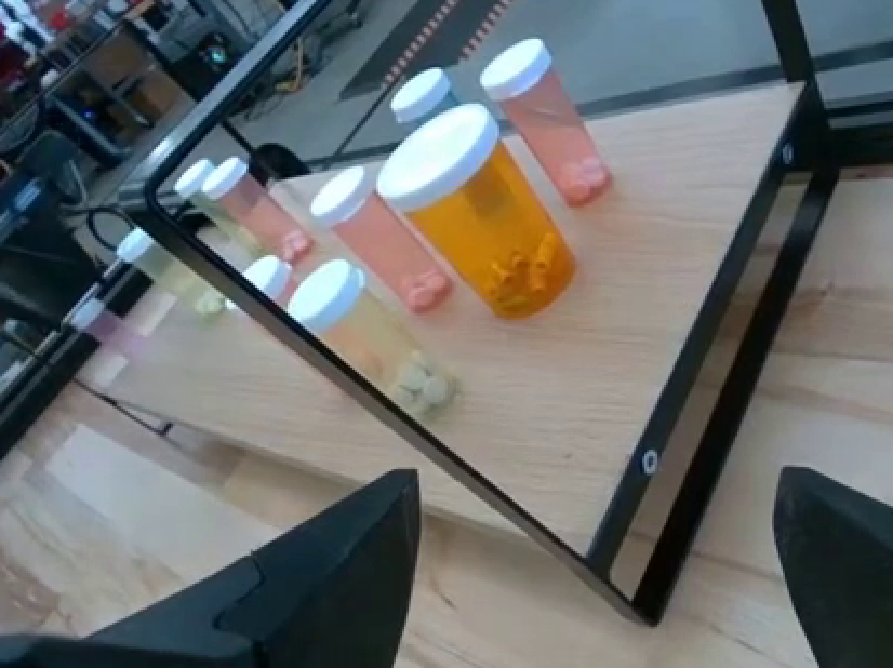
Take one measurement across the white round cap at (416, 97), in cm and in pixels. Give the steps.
Real size ≈ 2.4 cm
Edges: (395, 115), (445, 73)
Size in the image = √((445 − 395)² + (115 − 73)²) = 65 px
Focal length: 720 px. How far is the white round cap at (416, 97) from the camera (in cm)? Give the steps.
Depth = focal length × real size / size in the image = 720 × 2.4 / 65 = 26.6 cm
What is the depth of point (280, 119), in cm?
203.7
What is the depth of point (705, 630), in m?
0.21
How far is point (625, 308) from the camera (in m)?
0.21
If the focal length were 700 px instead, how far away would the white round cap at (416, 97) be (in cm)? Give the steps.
Depth = focal length × real size / size in the image = 700 × 2.4 / 65 = 25.8 cm
